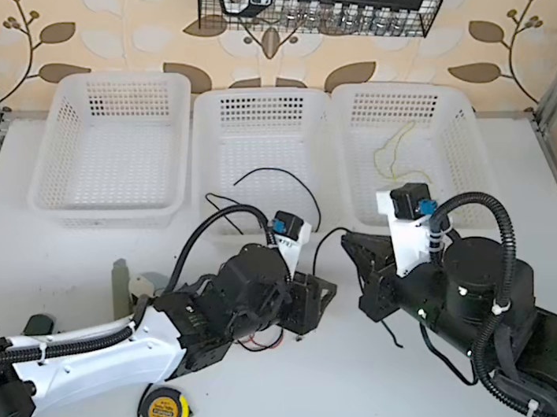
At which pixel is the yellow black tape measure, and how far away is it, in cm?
(165, 415), 81.3 cm
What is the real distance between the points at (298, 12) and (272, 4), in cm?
4.2
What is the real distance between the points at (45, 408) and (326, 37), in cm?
86.1
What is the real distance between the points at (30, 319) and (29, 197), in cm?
20.3
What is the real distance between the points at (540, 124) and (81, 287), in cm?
99.1
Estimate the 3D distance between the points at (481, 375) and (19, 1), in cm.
95.2
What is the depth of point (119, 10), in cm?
106.5
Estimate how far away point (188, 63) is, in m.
1.165
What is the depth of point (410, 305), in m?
0.582
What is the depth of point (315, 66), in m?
1.159
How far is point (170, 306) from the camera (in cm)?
62.2
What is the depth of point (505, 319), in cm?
48.4
